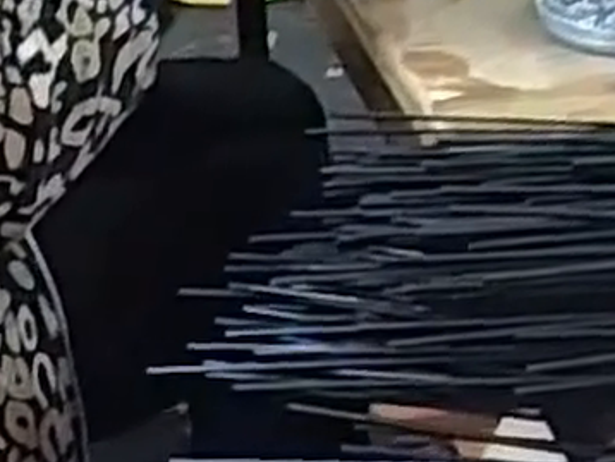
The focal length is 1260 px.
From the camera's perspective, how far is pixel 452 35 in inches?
27.24

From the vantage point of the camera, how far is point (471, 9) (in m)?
0.72

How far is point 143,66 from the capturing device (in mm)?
669

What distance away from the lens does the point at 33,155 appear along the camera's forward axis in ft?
1.96

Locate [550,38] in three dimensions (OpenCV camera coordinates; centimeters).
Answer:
(12.7, -10.0, 66.9)

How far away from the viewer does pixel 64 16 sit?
0.62 meters

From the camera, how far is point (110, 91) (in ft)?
2.10

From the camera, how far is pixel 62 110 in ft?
2.00

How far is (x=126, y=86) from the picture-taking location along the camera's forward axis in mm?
651

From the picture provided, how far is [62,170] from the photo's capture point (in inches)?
24.43

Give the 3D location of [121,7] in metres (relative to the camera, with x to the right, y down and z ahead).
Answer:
(-0.094, -0.113, 0.634)
